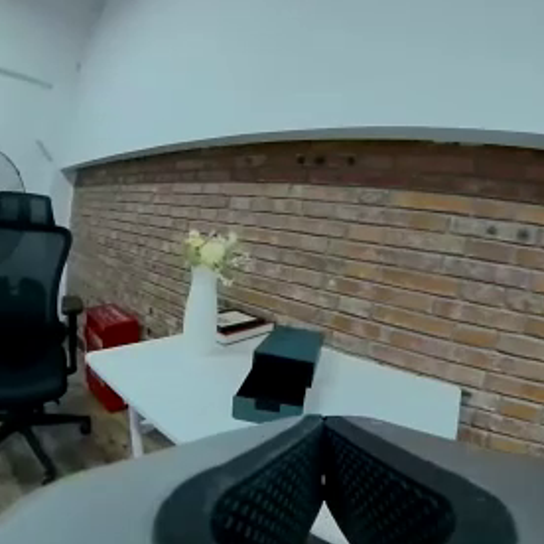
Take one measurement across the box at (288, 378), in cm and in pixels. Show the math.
Physical size ~ 14.8 cm
Opposite edges: (251, 369), (312, 384)
Apparent size = sqrt((312 - 251)**2 + (384 - 369)**2) = 63 px
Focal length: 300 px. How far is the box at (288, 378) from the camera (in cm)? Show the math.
Distance = focal length * physical size / apparent size = 300 * 14.8 / 63 = 70.5 cm
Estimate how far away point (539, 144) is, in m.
0.609
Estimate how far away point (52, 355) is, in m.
1.032
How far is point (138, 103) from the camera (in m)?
1.329
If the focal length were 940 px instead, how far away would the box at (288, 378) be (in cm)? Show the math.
Distance = focal length * physical size / apparent size = 940 * 14.8 / 63 = 220.8 cm
